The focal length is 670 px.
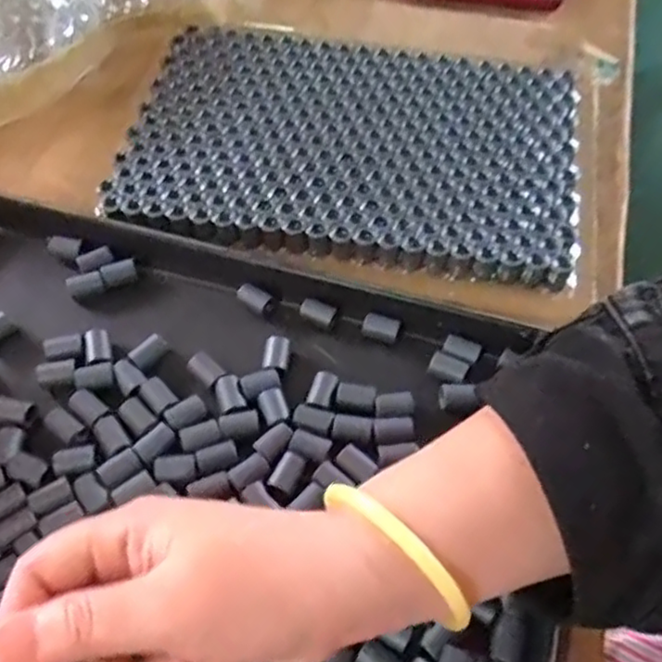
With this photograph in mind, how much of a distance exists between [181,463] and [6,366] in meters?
0.12

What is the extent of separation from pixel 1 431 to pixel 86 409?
4.3cm

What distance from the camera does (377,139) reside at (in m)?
0.44

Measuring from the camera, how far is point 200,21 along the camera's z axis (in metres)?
0.50

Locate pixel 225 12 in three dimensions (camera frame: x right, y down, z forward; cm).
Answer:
(-8.1, -24.4, 51.1)

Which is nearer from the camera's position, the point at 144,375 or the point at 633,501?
the point at 633,501

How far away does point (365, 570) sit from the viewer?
0.22 meters

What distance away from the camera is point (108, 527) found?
0.23m

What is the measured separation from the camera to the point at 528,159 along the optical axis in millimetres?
428

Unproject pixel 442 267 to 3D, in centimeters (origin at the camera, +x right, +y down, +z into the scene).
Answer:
(6.7, -3.8, 39.9)

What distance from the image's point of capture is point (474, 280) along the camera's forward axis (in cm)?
39.6

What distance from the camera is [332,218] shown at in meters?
0.40

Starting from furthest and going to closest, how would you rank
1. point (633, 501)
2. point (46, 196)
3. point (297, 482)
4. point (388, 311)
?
point (46, 196) > point (388, 311) > point (297, 482) > point (633, 501)

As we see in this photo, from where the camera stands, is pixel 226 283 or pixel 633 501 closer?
pixel 633 501

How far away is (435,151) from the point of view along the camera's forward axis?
0.43 metres

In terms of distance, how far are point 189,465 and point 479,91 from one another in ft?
1.04

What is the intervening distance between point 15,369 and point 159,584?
213 mm

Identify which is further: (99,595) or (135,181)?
(135,181)

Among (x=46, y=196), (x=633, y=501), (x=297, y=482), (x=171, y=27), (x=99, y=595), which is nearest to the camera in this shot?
(x=99, y=595)

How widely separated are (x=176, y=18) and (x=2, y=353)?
276 mm

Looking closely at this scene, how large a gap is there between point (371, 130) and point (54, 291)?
22.5 cm

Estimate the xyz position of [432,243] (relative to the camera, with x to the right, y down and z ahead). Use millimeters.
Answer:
(59, -51, 390)

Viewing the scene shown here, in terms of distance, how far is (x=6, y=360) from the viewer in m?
0.38
